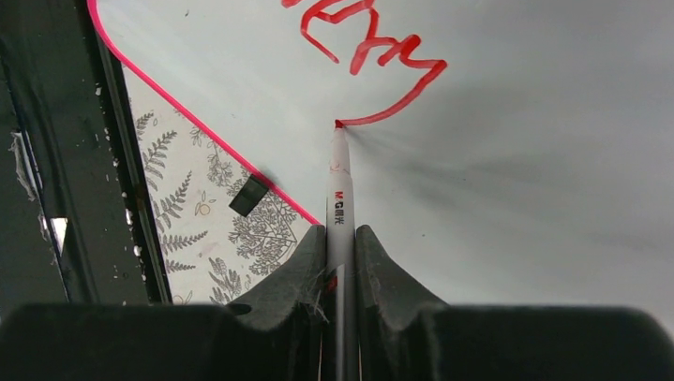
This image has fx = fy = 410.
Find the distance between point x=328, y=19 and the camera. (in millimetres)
About 151 mm from the camera.

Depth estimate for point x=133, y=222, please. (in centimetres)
That's 29.1 cm.

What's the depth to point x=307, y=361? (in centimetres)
Its depth is about 7.5 cm.

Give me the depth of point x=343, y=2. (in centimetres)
Estimated at 14.4 cm.

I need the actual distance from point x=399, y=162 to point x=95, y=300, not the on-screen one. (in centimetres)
roughly 25.9 cm

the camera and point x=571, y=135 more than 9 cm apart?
Yes.

